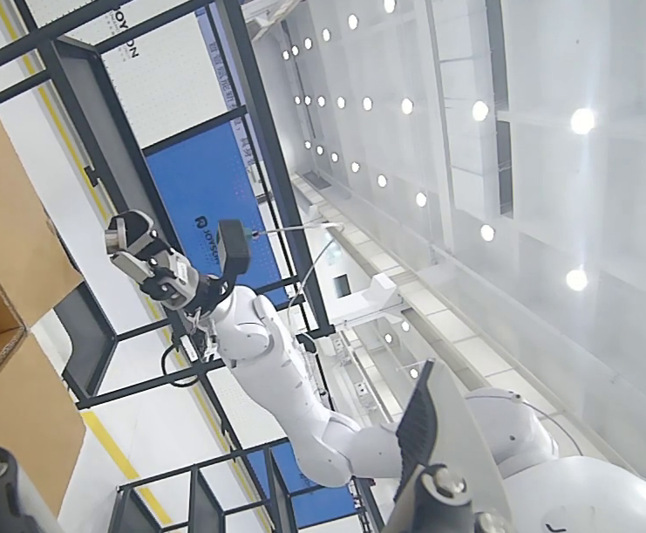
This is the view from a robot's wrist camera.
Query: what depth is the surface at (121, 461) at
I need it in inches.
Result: 70
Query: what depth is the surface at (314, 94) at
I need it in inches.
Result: 281
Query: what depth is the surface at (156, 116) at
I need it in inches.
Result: 110
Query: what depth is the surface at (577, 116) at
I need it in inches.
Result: 171
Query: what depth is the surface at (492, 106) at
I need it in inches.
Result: 209
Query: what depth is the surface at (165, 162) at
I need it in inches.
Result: 113
